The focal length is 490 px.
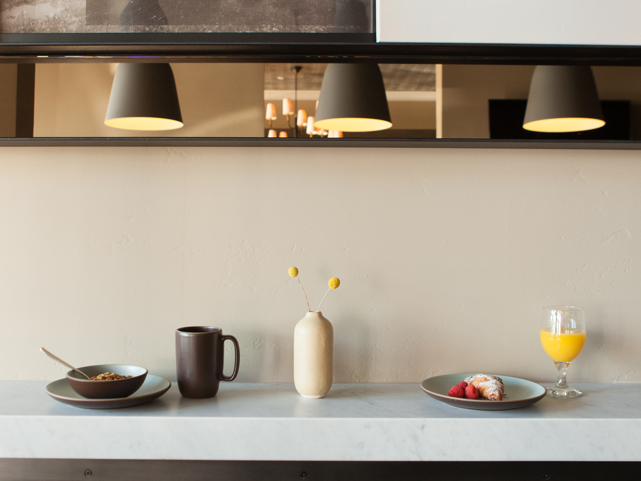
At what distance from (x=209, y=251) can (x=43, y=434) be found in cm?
51

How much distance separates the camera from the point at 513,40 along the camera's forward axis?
1082 millimetres

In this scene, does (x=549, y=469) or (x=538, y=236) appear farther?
(x=538, y=236)

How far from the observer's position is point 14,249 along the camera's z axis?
1.17 meters

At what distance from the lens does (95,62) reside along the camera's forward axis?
1103 millimetres

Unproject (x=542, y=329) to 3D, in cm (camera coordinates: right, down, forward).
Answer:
(51, 20, 114)

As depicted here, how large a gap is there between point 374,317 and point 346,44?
64 cm

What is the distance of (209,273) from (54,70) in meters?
0.59

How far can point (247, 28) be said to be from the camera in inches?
43.9

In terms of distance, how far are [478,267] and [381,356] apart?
0.32 metres

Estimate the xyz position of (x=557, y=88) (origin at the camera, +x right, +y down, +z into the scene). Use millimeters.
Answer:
(539, -347, 1133)

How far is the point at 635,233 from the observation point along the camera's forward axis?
1.23 metres

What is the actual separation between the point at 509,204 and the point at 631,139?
0.30 m

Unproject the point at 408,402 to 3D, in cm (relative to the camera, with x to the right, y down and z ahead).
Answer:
(18, 34, 103)

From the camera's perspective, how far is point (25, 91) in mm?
1097

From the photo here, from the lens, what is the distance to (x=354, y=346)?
1194mm

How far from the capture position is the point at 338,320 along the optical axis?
119 cm

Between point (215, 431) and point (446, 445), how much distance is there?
0.43 m

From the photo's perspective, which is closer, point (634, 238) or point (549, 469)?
point (549, 469)

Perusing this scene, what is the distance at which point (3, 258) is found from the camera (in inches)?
46.0
